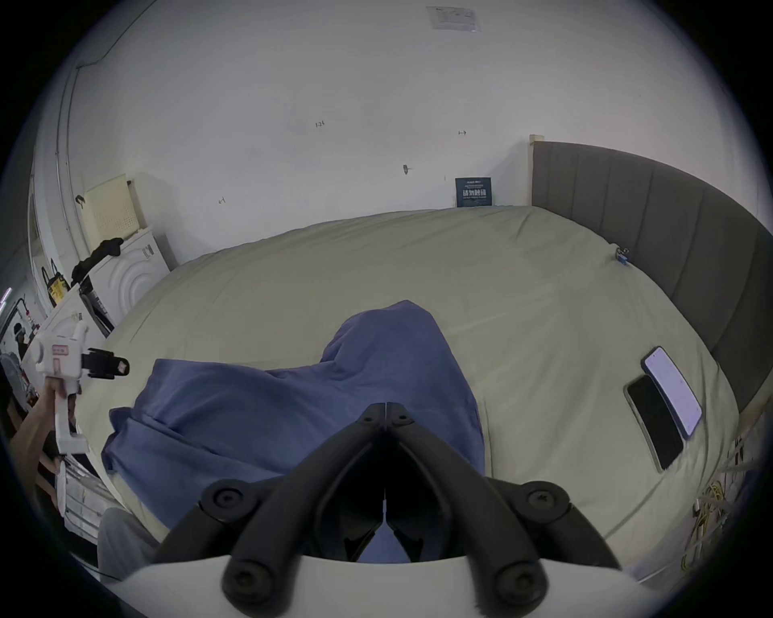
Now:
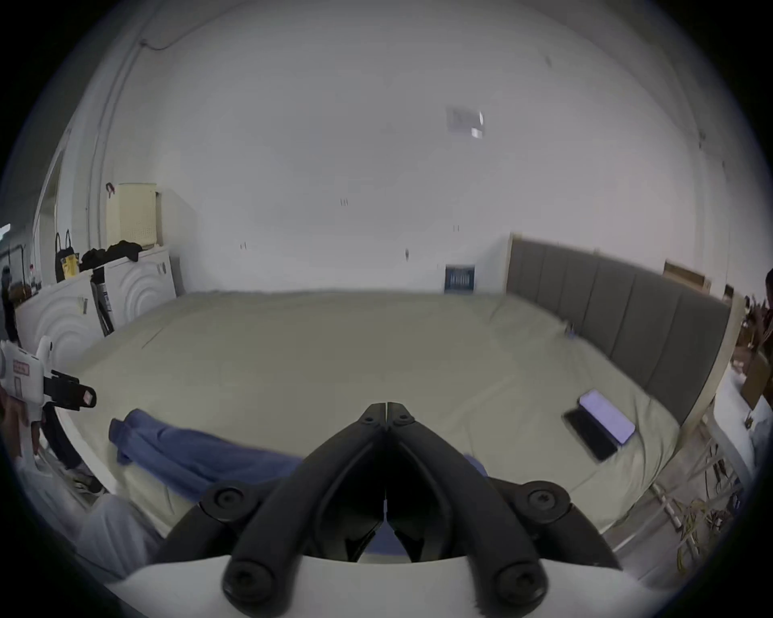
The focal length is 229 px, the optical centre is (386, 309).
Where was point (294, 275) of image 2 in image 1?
[280, 217]
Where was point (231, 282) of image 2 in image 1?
[218, 242]
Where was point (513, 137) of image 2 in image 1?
[517, 34]
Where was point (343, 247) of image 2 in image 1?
[327, 173]
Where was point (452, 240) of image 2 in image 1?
[459, 147]
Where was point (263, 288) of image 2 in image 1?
[251, 239]
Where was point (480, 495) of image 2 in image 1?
on the gripper
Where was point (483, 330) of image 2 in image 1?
[508, 253]
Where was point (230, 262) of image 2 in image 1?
[213, 222]
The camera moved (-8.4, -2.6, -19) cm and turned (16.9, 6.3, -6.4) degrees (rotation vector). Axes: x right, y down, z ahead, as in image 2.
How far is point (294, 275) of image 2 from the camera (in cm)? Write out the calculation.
In image 1: (280, 217)
Lens distortion: too large to triangulate
Depth by eye ≈ 125.0 cm
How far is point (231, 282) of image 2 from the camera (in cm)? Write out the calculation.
In image 1: (218, 242)
Lens distortion: too large to triangulate
Depth by eye ≈ 124.6 cm
